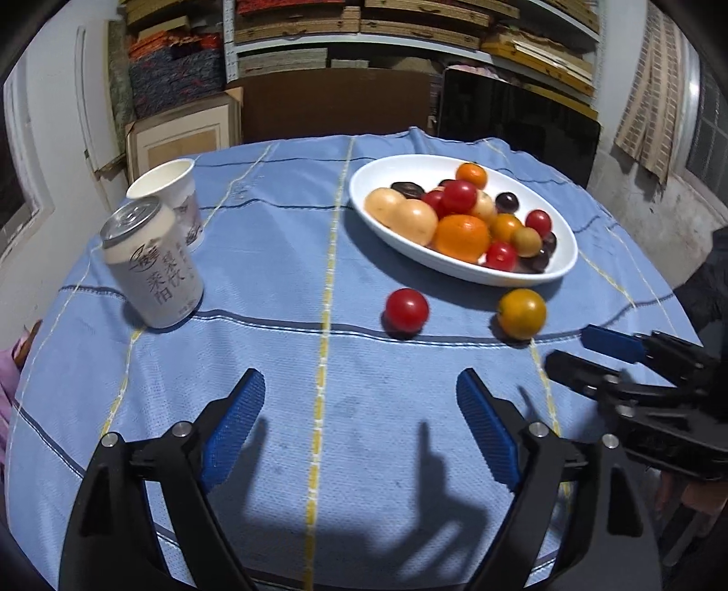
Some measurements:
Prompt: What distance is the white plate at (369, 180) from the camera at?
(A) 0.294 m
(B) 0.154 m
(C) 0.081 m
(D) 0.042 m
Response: (A)

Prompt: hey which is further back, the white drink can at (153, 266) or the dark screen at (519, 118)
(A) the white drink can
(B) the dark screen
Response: (B)

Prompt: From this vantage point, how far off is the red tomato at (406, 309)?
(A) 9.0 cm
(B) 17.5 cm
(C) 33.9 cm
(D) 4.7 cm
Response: (B)

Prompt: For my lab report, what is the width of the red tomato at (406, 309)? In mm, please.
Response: 28 mm

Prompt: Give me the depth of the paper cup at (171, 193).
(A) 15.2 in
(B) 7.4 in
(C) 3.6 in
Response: (B)

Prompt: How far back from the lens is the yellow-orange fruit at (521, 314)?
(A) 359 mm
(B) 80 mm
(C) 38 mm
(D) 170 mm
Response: (D)

